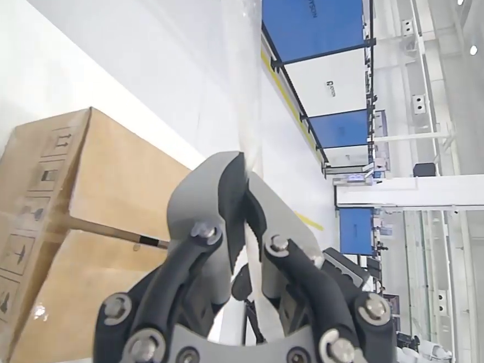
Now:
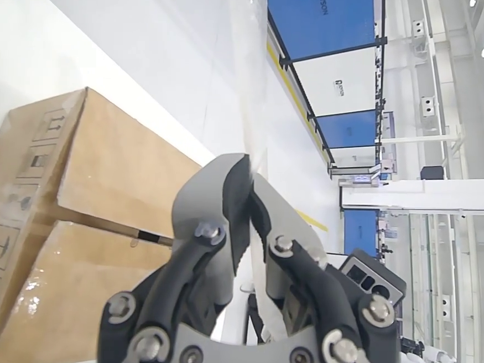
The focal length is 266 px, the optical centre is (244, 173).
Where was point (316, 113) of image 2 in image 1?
[309, 113]
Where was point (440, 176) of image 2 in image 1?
[432, 172]
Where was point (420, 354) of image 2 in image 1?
[416, 348]
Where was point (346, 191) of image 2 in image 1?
[340, 190]
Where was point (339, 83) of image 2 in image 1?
[330, 84]
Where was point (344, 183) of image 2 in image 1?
[339, 182]
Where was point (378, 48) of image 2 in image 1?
[368, 49]
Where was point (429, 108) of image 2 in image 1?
[420, 106]
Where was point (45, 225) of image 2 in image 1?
[58, 234]
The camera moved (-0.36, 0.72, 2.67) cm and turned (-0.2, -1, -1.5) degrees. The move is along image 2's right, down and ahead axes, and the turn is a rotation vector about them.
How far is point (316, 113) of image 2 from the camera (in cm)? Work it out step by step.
Match in image 1: (309, 113)
Lens distortion: small
Without the rotation = (309, 113) rotated by (0.2, 1, 1.5) degrees = (316, 114)
Disparity in y = 114 - 113 = 1 px, too small to triangulate
Depth ~ 413.2 cm
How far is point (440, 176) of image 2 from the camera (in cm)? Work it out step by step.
Match in image 1: (432, 172)
Lens distortion: small
Without the rotation = (432, 172) rotated by (0.2, 1, 1.5) degrees = (439, 176)
Disparity in x = 439 - 440 = -1 px, too small to triangulate
Depth ~ 544.9 cm
